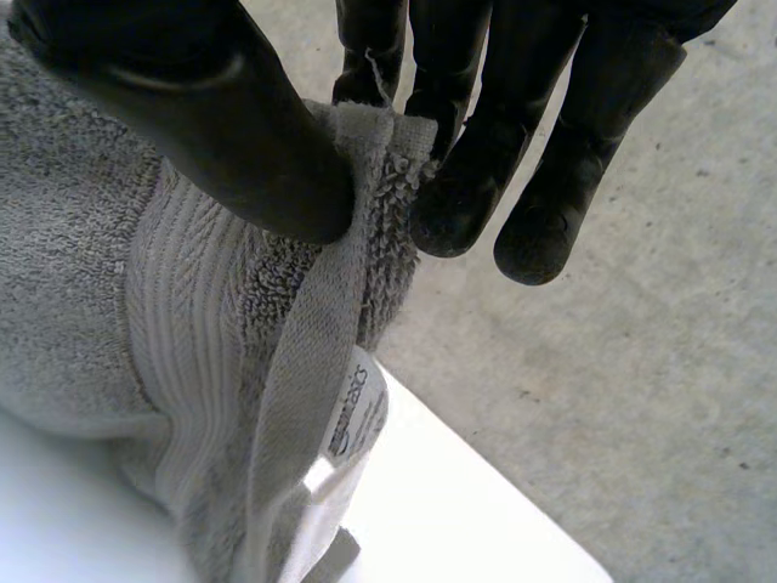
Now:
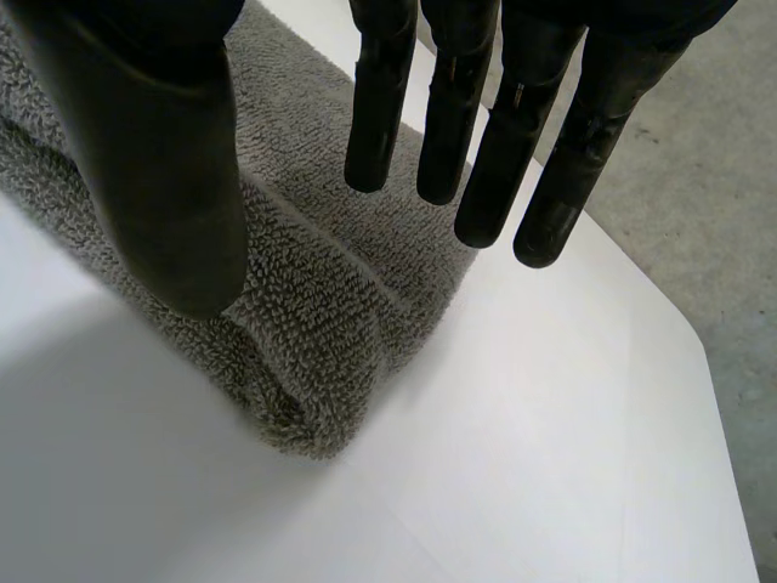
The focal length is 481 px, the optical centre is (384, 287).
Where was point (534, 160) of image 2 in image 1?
[438, 419]
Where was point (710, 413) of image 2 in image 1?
out of view
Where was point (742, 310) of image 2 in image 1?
[654, 558]
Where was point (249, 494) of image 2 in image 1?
out of view
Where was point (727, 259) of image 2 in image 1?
[625, 506]
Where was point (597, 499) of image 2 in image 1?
out of view
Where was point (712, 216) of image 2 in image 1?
[600, 466]
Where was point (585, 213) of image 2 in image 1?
[490, 466]
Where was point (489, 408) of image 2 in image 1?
out of view
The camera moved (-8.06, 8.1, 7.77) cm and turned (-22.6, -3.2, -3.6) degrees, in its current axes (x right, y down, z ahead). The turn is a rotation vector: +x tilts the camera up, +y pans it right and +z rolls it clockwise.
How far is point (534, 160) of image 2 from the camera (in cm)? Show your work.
In image 1: (438, 419)
Lens distortion: small
With the camera's turn undone = (438, 419) rotated by (22.6, 3.2, 3.6) degrees = (461, 230)
Shift in x = 461 - 534 = -73 px
Pixels from centre = 461 - 384 = 77 px
Depth = (focal length * move right - pixels from centre * move ahead) / shift = (481 * (-8.06) - 77 * 7.77) / (-73) = (-3876.86 - 598.29) / (-73) = -4475.15 / (-73) = 61.3 cm
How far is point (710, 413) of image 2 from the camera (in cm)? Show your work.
In image 1: out of view, so can't triangulate
Depth by eye ≈ 44.1 cm
